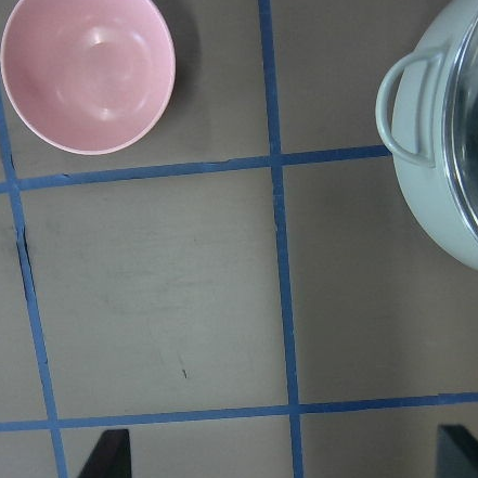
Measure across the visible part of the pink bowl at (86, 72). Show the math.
Actual size ≈ 13.4 cm
Opposite edges: (1, 75), (175, 75)
Size in the image = 175 − 1 = 174 px
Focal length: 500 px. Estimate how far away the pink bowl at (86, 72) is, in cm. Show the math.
Distance from the camera = focal length × actual size ÷ size in the image = 500 × 13.4 ÷ 174 = 38.5 cm
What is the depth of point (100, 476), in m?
0.119
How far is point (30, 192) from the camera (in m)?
0.455
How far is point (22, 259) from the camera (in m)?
0.468
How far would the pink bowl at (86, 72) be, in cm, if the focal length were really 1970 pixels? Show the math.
Distance from the camera = focal length × actual size ÷ size in the image = 1970 × 13.4 ÷ 174 = 151.7 cm
